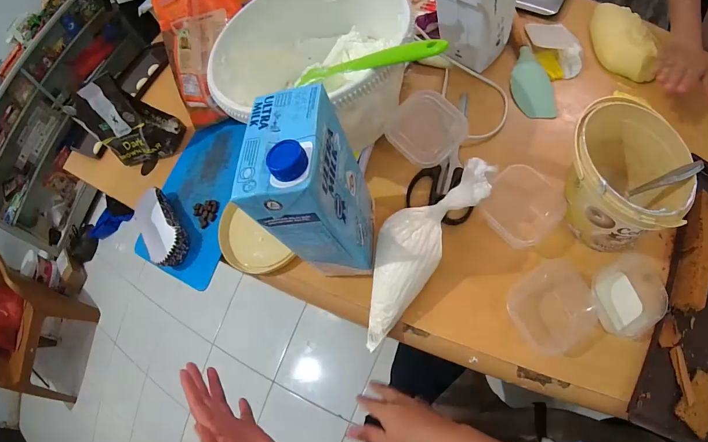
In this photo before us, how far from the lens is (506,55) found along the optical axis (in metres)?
0.463

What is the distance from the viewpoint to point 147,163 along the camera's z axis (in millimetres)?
587

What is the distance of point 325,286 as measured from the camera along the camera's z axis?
404 mm

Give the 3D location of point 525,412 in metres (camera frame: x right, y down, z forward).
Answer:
(0.282, 0.320, 0.485)

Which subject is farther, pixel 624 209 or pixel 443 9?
pixel 443 9

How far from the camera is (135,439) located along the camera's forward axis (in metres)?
1.084

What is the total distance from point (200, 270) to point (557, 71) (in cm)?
57.0

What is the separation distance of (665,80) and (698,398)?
1.359 ft

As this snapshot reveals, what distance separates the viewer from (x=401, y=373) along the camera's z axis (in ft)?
1.893

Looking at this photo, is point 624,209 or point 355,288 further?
point 355,288

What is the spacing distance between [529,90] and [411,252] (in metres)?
0.295

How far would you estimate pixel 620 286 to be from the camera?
29.3 centimetres

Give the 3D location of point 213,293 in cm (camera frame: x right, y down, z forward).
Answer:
(-55.2, 26.1, 129.0)

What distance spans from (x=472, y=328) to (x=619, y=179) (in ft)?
0.856

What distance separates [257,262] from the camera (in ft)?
1.424

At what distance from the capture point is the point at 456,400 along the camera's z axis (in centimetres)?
50.0

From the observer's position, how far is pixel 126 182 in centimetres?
59.6

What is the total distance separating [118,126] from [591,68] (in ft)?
2.525

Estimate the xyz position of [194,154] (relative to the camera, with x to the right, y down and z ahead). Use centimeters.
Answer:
(-26.8, -11.7, 54.8)

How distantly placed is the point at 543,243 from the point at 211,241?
0.412m
